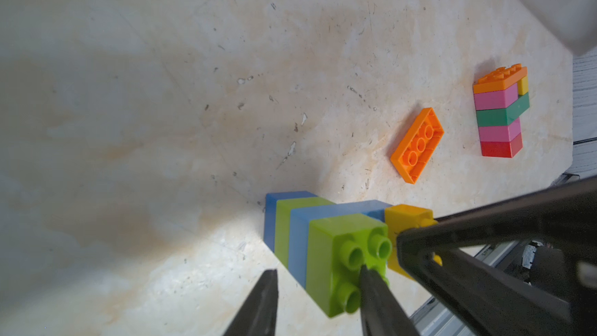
Give the lateral move that would center the gripper on the orange oblong plastic brick at pixel (412, 153).
[1] right by 3.6 in [2] left by 3.6 in
[1] right by 3.6 in
In the end effector's frame, what displacement reaches the blue brick at pixel (298, 230) (inches)?
left by 0.2 in, up by 0.3 in and forward by 0.6 in
What is the depth gap between the gripper fingertips and the orange oblong plastic brick at pixel (412, 153), along the approach direction only?
[1] 9.8 in [2] 2.3 in [3] 4.8 in
[3] 4.8 in
